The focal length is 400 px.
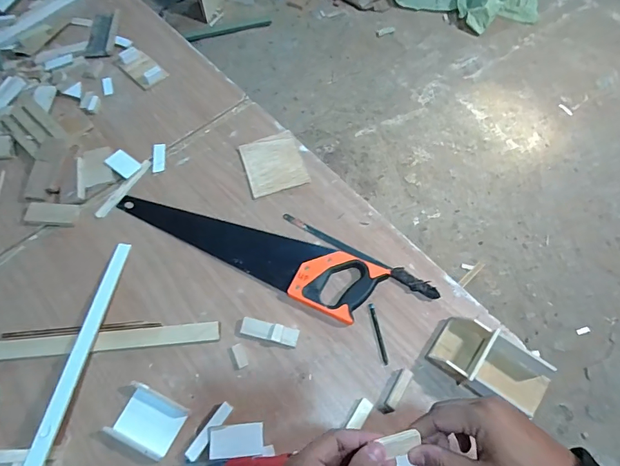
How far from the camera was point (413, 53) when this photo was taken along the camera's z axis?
7.148ft

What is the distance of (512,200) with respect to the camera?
5.483 feet

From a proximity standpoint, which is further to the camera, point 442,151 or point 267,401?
point 442,151

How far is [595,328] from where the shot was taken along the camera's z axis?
4.720 feet

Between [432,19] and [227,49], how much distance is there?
3.820 feet

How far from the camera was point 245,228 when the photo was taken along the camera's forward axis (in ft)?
2.533

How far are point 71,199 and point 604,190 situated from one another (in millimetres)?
1938

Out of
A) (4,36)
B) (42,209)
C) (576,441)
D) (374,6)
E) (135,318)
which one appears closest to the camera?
(135,318)

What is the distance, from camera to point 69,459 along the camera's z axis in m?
0.606

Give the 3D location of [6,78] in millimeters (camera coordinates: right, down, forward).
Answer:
(-722, -368, 963)

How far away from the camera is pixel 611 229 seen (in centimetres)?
160.2

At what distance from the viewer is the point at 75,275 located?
74.4 cm

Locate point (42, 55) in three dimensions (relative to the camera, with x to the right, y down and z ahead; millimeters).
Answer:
(-666, -443, 1008)

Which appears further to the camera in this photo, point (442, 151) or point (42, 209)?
point (442, 151)

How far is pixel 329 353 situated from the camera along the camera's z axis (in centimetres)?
66.5

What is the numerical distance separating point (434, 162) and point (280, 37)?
1.143 meters

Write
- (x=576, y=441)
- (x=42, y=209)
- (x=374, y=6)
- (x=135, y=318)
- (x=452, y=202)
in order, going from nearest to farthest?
(x=135, y=318) → (x=42, y=209) → (x=576, y=441) → (x=452, y=202) → (x=374, y=6)

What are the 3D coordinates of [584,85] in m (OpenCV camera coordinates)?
(1.385, -0.742, 2.037)

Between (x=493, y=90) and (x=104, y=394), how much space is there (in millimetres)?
2097

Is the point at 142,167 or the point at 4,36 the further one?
the point at 4,36

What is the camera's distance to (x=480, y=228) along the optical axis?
1623 mm

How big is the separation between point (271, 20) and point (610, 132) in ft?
5.920

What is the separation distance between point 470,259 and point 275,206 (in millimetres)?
1043
